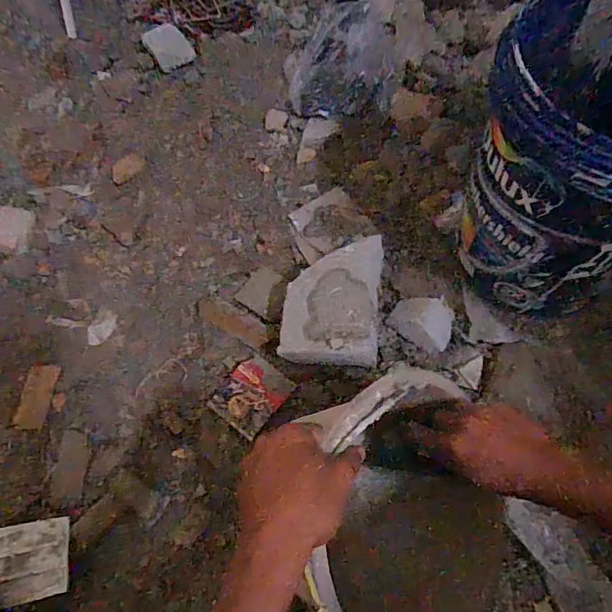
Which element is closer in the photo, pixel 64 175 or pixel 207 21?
pixel 64 175

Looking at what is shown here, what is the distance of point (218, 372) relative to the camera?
0.730 m

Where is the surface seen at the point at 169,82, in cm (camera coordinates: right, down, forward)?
(-29.2, -47.8, 100.5)

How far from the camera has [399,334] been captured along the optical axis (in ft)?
2.381

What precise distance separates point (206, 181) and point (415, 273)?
1.417 ft

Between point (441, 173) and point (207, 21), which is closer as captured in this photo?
point (441, 173)

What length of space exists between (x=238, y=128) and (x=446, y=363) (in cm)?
62.1

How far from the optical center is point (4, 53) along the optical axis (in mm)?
1085

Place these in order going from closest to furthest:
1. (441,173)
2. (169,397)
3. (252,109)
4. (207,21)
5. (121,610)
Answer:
(121,610)
(169,397)
(441,173)
(252,109)
(207,21)

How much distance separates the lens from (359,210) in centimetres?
86.5

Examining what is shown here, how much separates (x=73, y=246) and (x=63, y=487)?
1.388 ft

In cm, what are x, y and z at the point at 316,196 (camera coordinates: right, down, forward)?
(2.0, -20.8, 88.8)

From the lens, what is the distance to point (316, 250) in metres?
0.824

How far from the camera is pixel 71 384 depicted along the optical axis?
2.411 feet

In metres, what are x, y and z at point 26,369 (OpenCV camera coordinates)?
(-0.446, 0.101, 0.748)

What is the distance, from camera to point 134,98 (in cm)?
100.0

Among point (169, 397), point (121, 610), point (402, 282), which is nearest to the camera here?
point (121, 610)

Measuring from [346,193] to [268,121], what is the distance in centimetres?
24.0

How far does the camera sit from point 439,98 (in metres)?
0.924

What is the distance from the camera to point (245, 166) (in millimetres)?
916

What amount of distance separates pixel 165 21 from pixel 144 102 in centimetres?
22.9

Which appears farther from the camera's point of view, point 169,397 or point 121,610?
point 169,397

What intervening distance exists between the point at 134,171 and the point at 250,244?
0.299 metres
